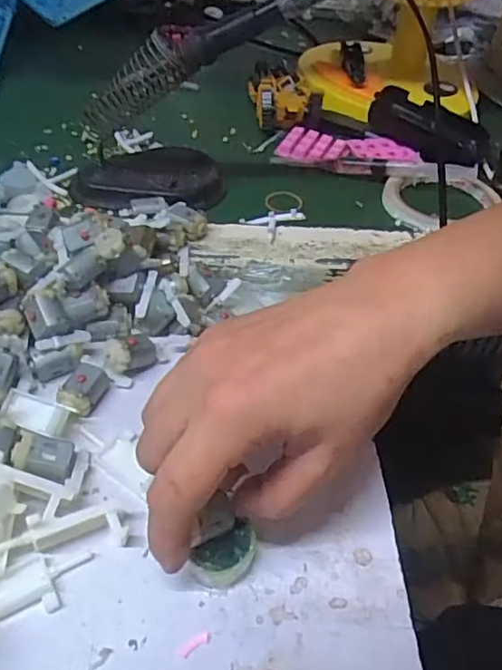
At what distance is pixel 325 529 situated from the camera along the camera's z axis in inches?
11.43

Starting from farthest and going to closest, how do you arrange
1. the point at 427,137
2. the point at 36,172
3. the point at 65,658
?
the point at 427,137 > the point at 36,172 > the point at 65,658

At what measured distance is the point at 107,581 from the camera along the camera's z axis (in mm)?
266

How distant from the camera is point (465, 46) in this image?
72.2 cm

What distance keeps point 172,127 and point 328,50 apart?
0.227m

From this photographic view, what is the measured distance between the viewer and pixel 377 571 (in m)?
0.277

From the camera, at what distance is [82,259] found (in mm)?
341

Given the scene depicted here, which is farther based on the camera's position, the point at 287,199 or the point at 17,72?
the point at 17,72

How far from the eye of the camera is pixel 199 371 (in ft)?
0.766

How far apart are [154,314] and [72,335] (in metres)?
0.048

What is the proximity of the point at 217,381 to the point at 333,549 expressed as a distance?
118 mm

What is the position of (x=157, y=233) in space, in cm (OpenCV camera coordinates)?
(-6.2, -6.7, 39.1)

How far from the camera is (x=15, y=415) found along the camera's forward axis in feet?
1.047

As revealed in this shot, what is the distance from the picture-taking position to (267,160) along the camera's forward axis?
0.521 m

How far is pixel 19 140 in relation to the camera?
0.512 m

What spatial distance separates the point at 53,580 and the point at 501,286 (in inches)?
9.15

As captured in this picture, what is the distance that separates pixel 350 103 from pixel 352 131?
0.038 meters

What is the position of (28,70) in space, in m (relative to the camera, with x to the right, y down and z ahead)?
(-0.231, -0.275, 0.611)

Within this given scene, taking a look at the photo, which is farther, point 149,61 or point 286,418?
point 149,61

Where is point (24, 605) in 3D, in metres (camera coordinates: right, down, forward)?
(-0.095, 0.114, 0.256)

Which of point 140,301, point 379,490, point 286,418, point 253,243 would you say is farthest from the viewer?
point 253,243

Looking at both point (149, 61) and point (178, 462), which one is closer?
point (178, 462)

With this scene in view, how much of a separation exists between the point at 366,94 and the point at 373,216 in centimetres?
17.3
